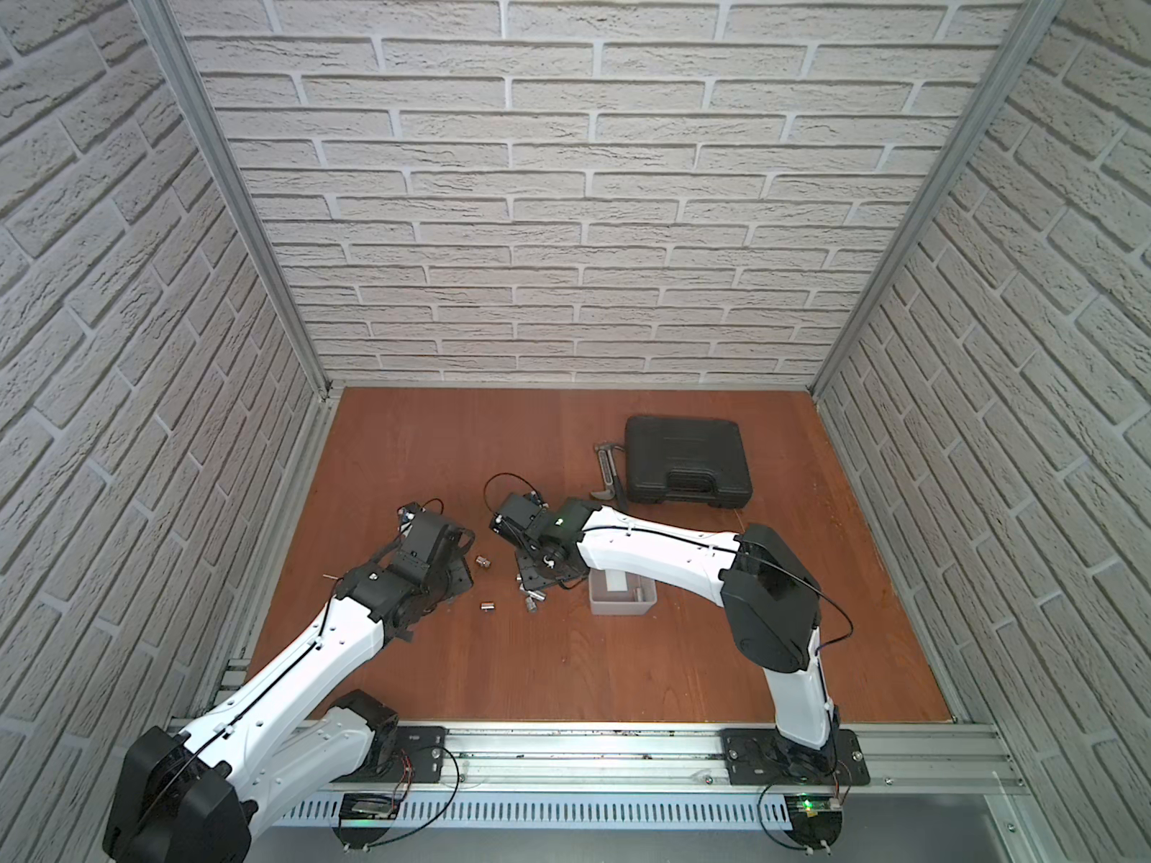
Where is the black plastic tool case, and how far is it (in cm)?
(709, 457), 103.8 cm
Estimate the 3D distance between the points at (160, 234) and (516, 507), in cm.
63.5
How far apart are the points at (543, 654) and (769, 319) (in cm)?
82.6
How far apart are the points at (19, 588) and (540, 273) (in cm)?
88.4
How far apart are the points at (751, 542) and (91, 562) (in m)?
0.77
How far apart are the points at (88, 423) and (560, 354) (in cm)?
84.5
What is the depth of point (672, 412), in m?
1.19
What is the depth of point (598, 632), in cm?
87.4
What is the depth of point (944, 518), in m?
0.88
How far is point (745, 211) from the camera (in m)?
0.94
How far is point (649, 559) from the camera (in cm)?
55.9
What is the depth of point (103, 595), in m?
0.65
